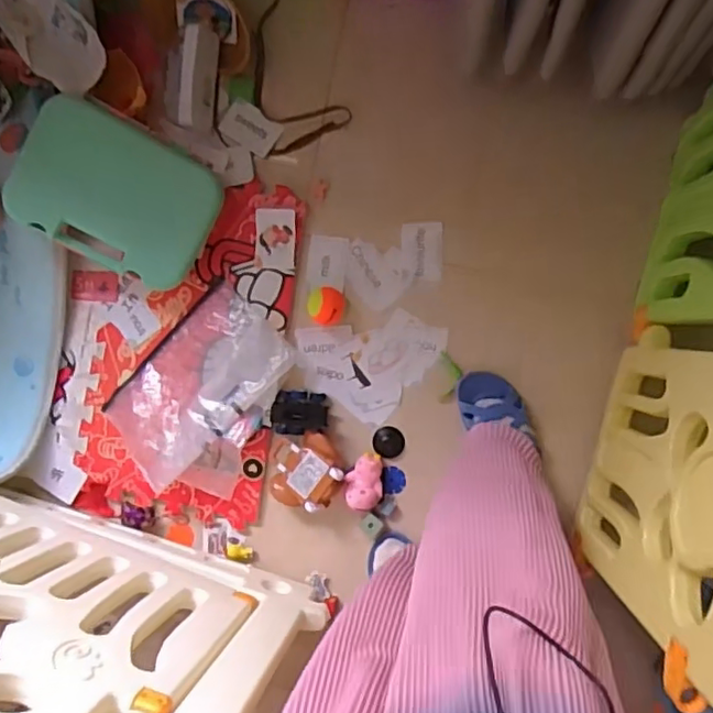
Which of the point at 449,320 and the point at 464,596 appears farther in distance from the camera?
the point at 449,320

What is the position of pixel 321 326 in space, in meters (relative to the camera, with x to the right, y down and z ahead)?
(-0.062, -0.054, 1.166)

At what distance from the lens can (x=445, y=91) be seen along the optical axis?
108.9 centimetres

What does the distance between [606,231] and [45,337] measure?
101.2cm

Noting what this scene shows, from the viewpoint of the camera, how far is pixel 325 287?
3.651 ft

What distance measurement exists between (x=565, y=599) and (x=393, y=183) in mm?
717

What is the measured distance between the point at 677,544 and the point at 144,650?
66.2 centimetres

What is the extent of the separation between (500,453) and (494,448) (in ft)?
0.055

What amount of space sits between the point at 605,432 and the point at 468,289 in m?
0.330

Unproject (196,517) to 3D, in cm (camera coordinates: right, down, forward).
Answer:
(-29.5, 29.7, 120.3)

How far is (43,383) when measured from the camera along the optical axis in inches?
47.36

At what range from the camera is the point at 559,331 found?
1145 mm

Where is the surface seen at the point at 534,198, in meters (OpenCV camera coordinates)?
(0.302, -0.268, 1.111)

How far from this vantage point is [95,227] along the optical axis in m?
1.085

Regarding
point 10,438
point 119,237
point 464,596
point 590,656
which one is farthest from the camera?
point 10,438

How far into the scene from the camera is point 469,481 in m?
1.033

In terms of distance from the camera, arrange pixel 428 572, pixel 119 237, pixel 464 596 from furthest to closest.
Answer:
pixel 119 237 > pixel 428 572 > pixel 464 596

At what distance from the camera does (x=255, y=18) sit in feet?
3.733

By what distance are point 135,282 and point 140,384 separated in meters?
0.185

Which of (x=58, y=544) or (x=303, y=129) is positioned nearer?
(x=58, y=544)

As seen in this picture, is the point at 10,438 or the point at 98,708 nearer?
the point at 98,708

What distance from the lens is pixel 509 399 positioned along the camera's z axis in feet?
3.579

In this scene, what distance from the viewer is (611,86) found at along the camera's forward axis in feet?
3.178
